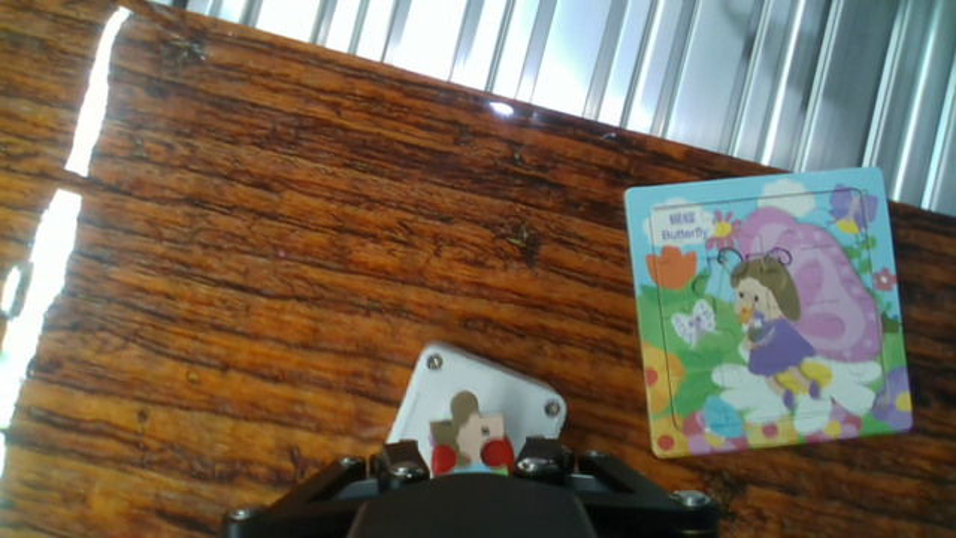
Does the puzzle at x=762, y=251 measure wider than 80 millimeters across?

Yes.

